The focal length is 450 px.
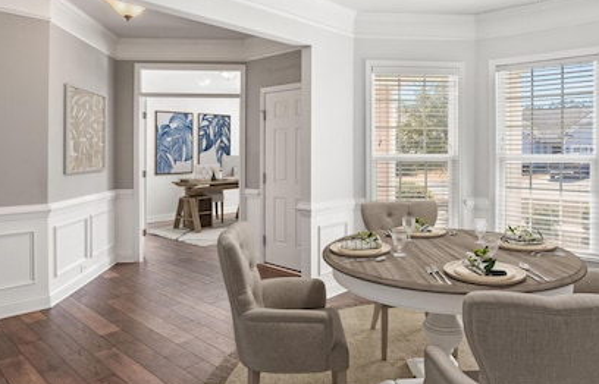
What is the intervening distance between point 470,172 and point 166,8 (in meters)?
3.12

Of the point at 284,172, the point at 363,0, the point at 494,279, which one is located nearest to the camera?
the point at 494,279

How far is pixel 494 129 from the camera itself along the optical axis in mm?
4214

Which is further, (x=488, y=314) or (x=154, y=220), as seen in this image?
(x=154, y=220)

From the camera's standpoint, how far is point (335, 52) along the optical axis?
13.8 feet

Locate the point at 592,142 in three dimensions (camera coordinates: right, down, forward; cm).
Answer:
(252, -42, 369)

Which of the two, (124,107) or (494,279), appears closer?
(494,279)

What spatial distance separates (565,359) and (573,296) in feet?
0.54

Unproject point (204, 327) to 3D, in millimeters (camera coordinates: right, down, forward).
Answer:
(-706, 1013, 3486)

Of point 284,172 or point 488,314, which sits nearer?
point 488,314

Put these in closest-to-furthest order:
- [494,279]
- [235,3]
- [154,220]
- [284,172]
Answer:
[494,279] < [235,3] < [284,172] < [154,220]

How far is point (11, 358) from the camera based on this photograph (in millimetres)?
3057

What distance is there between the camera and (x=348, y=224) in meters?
4.44

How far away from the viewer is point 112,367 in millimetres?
2893

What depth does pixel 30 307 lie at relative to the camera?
3.88 m

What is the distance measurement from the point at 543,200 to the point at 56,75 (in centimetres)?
453

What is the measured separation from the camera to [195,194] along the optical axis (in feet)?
25.2

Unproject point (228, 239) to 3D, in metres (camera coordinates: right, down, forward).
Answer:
(-0.32, 0.21, 2.04)

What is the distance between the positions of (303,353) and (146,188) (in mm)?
6894

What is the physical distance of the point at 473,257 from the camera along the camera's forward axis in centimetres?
206

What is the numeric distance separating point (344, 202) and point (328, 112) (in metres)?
0.90

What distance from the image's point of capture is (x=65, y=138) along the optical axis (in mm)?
4192

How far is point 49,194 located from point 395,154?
315 centimetres
